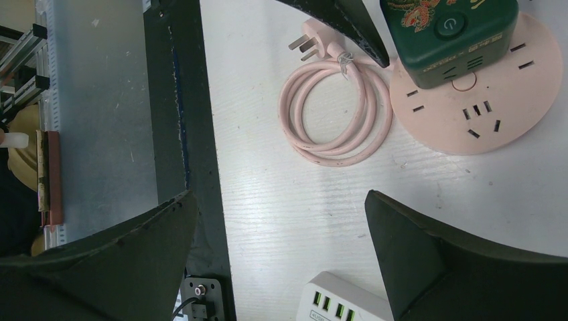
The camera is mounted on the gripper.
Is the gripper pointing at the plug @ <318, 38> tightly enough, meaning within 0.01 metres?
No.
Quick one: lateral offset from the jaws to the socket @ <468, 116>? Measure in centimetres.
Right by 12.8 centimetres.
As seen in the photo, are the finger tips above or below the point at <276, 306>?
Above.
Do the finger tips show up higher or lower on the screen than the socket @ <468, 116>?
Lower.
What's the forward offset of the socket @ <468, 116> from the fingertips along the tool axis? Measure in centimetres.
6.9 centimetres.
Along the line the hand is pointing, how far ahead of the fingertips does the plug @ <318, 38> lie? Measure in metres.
0.172 metres.
